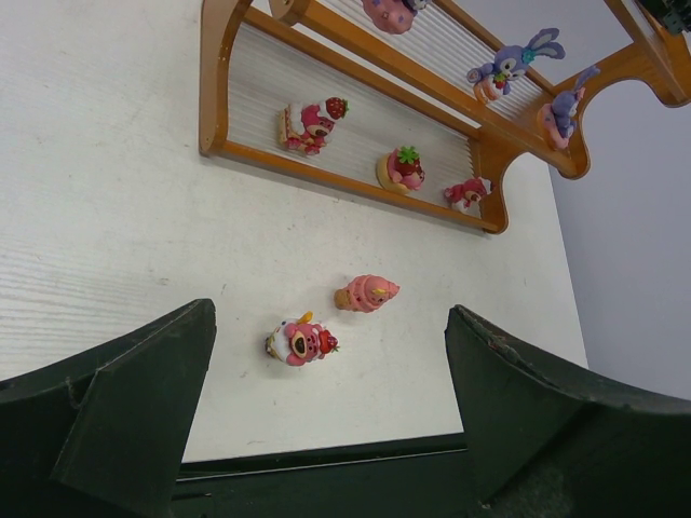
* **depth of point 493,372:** 101 mm
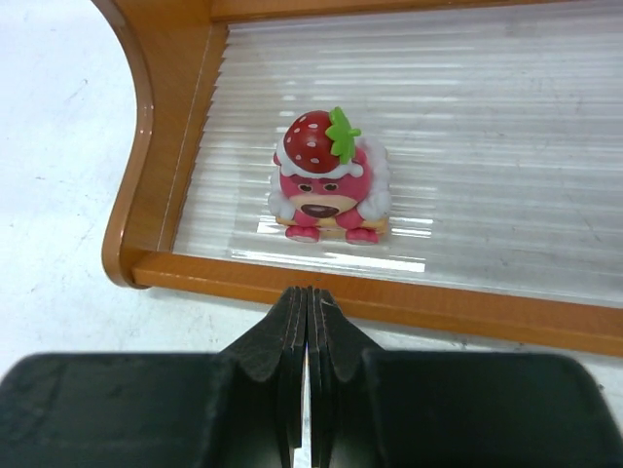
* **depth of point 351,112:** 215 mm
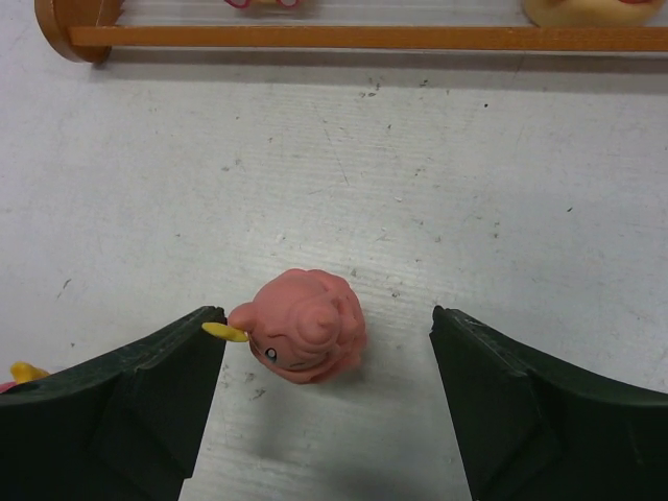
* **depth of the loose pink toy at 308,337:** 107 mm
